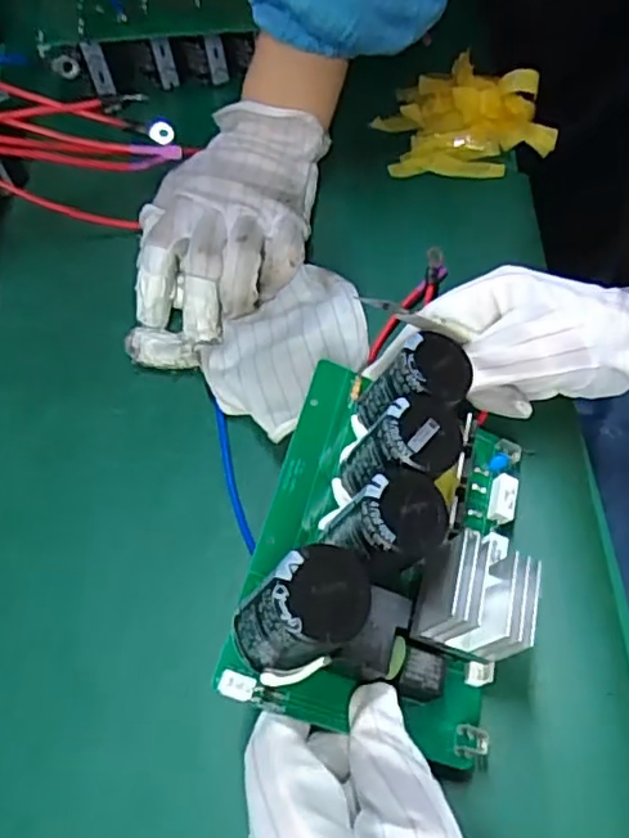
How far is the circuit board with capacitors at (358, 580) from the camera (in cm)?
30.2
